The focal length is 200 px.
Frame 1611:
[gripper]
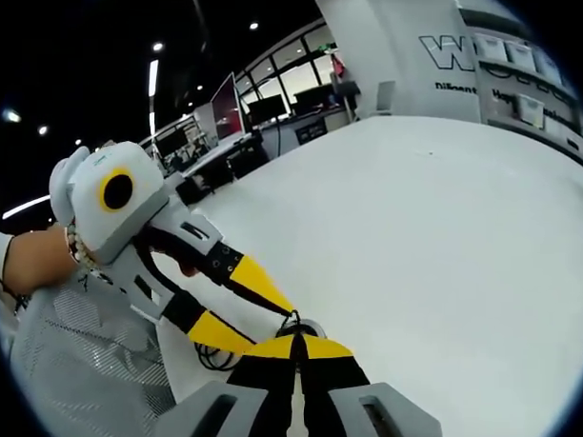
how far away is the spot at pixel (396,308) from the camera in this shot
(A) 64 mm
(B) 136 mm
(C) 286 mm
B
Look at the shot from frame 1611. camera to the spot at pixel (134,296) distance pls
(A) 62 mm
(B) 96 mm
B
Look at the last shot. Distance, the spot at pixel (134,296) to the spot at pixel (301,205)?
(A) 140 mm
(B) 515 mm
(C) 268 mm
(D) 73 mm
C
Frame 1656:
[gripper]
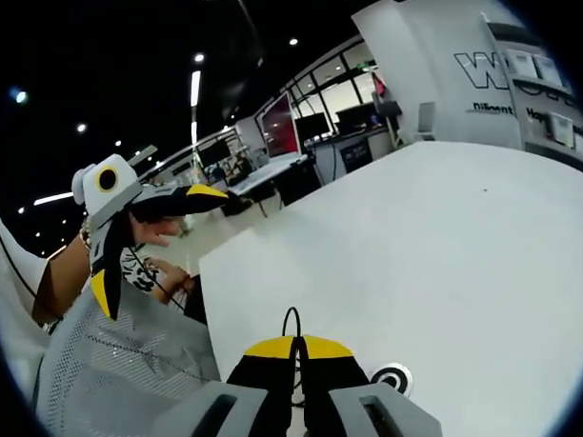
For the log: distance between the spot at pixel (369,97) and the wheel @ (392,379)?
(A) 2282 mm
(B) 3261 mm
B
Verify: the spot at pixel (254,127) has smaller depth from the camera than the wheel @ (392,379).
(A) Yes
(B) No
B
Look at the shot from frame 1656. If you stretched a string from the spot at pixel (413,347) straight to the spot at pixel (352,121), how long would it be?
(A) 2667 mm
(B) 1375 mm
A
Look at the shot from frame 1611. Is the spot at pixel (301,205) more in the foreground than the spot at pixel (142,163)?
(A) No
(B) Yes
A
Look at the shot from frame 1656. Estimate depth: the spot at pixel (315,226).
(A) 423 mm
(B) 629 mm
A
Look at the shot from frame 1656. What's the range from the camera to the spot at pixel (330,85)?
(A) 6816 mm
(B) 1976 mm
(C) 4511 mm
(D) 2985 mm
D
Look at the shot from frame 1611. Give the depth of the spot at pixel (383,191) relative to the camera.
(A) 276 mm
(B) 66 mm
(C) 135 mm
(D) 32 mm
A
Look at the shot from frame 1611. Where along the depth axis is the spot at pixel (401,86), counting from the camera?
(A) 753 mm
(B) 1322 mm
B
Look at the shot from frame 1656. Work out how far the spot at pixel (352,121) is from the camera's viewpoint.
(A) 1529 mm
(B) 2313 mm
B
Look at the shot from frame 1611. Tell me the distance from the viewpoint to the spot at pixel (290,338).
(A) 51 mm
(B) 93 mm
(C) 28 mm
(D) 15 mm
B
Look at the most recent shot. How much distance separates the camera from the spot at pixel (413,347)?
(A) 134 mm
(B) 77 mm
A
